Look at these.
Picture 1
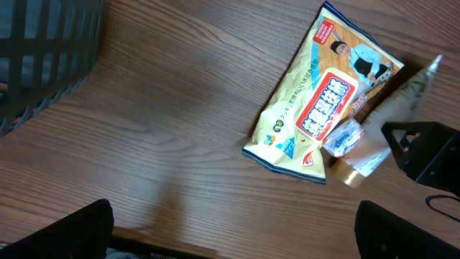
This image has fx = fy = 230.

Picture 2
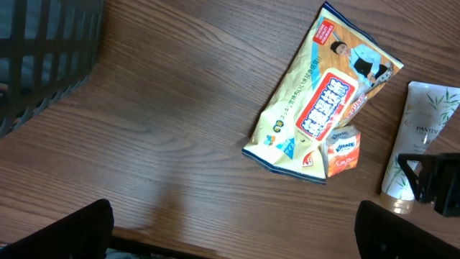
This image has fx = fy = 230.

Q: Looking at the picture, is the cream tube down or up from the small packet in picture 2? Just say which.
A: up
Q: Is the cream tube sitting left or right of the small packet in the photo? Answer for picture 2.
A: right
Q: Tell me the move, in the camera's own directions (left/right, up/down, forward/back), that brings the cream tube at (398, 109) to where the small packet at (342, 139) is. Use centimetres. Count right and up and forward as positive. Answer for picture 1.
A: [-8, -5, 0]
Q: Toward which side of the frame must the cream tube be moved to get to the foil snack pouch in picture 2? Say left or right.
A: left
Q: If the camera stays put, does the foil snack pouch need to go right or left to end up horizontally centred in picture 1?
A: left
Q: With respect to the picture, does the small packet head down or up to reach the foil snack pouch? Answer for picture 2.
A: up
